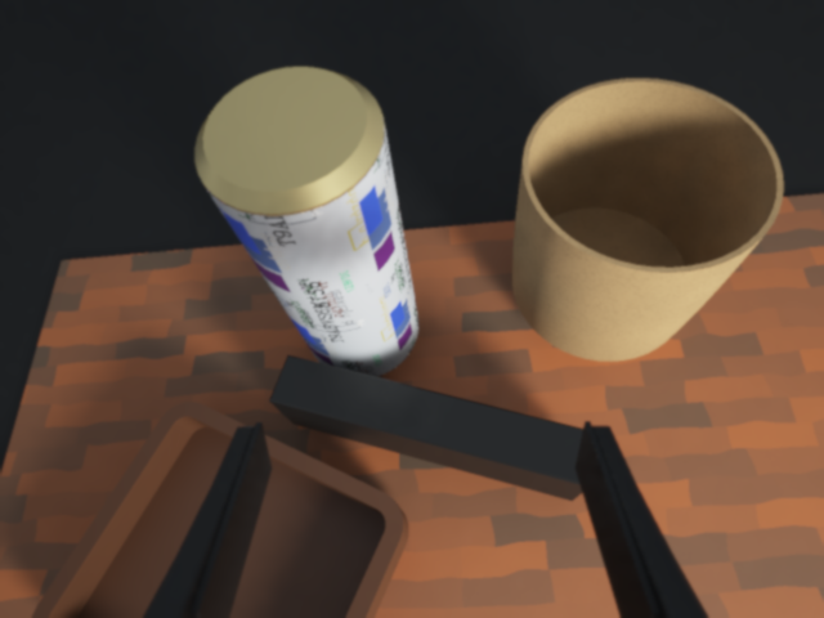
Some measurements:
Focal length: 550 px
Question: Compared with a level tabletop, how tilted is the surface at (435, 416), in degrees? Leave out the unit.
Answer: 0

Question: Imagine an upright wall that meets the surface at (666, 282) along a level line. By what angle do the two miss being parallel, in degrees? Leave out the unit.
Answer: 0

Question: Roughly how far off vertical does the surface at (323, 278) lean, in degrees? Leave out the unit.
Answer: 0

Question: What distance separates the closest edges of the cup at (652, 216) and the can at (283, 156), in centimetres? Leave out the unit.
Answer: 4.6

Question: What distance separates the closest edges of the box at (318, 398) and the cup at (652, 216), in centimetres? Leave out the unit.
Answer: 4.1

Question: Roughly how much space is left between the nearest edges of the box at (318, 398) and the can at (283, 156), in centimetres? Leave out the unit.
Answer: 0.5

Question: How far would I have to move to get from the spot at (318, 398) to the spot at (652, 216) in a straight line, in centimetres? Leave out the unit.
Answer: 18.2

